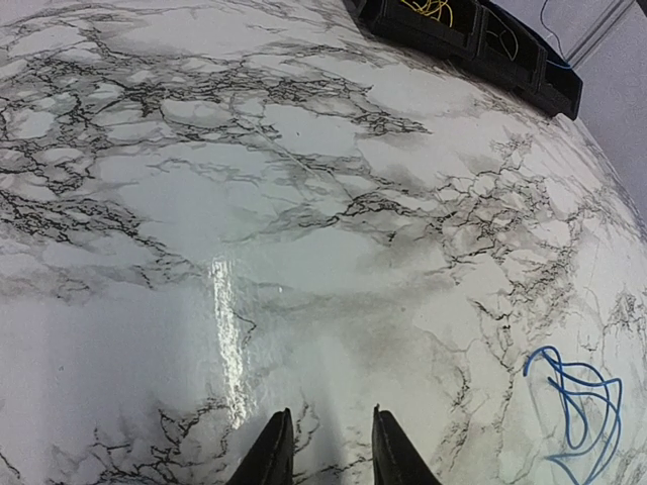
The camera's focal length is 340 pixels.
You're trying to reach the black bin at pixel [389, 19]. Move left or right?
right

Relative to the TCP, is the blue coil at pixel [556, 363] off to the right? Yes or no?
yes

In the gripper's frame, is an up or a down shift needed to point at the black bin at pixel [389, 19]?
up

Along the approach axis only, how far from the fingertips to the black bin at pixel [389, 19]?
27.1 cm

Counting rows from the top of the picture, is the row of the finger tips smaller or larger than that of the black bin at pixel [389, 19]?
larger

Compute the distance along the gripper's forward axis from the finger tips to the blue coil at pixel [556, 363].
6.7 cm

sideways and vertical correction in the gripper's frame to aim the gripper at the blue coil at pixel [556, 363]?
14.1 cm right, then 5.1 cm down

